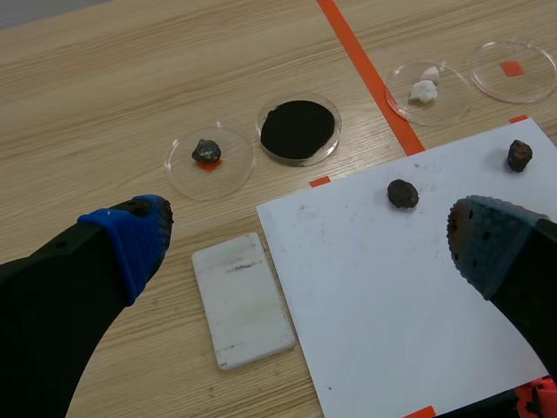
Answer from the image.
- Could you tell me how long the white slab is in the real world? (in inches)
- 4 inches
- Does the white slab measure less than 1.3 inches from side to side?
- no
